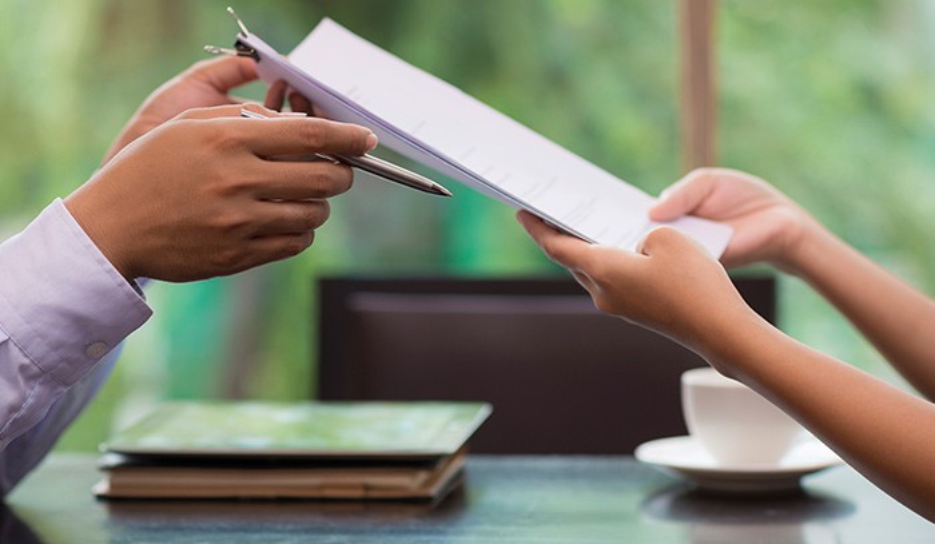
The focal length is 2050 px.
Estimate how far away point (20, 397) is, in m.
1.135
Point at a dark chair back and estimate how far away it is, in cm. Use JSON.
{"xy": [510, 357], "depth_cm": 173.5}
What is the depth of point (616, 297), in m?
1.220
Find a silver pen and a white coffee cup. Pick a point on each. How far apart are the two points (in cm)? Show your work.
Silver pen: at (377, 167), depth ≈ 116.4 cm
White coffee cup: at (735, 420), depth ≈ 134.1 cm
Difference in the image plane ≈ 27.5 cm
Depth difference = 134.1 − 116.4 = 17.7 cm
Distance = √(difference in the image plane² + depth difference²) = √(27.5² + 17.7²) = 32.7 cm
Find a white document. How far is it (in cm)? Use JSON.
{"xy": [469, 139], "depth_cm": 132.7}
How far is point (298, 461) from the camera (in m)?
1.338
